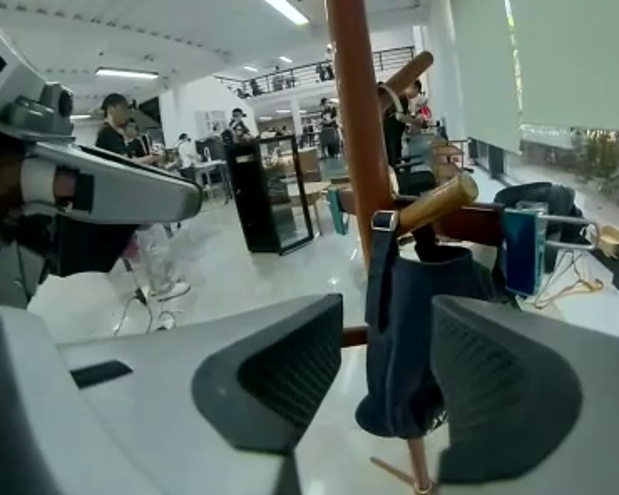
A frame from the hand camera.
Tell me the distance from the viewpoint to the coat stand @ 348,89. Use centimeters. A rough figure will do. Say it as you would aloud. Sixteen centimetres.
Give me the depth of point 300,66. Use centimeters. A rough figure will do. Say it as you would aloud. Four hundred eight centimetres.
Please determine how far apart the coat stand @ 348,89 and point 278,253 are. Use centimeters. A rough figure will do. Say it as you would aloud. Two hundred forty-three centimetres.
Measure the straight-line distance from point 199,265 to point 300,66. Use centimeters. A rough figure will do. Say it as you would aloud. Three hundred ninety-three centimetres.
